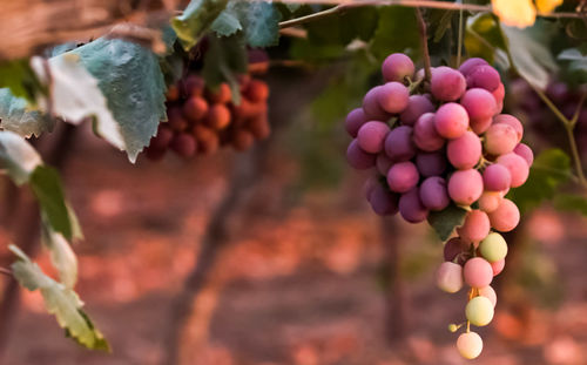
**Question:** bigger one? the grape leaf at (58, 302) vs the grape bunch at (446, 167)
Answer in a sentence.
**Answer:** I think the grape bunch.

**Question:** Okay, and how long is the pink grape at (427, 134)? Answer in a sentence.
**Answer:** I make the pink grape at (427, 134) about 2.0 centimeters.

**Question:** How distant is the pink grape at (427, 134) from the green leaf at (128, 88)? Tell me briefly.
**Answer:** Just about 19.6 centimeters.

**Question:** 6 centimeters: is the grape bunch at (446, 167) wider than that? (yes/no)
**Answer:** Yes.

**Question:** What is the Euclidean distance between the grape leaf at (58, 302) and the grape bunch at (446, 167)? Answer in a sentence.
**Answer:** It comes to 28.9 centimeters.

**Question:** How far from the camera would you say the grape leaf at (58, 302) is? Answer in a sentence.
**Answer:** Its depth is about 76.8 centimeters.

